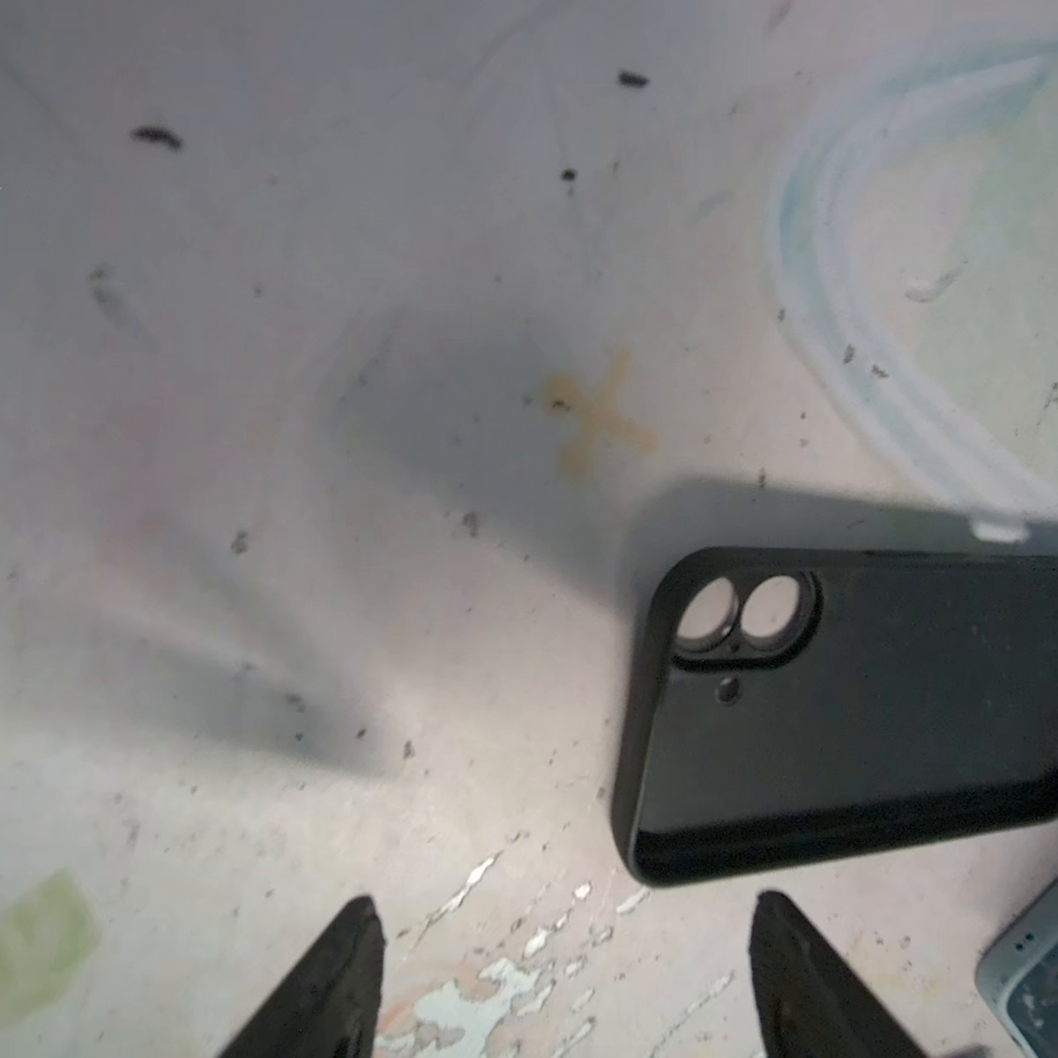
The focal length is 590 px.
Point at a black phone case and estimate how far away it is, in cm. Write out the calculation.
Location: (905, 725)
Edges: (877, 850), (886, 552)
Size in the image = sqrt((886 - 877)**2 + (850 - 552)**2) = 298 px
Physical size ~ 7.7 cm
Depth = focal length * physical size / size in the image = 590 * 7.7 / 298 = 15.2 cm
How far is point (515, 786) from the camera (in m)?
0.12
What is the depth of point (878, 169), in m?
0.11
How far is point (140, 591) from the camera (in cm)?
9.4
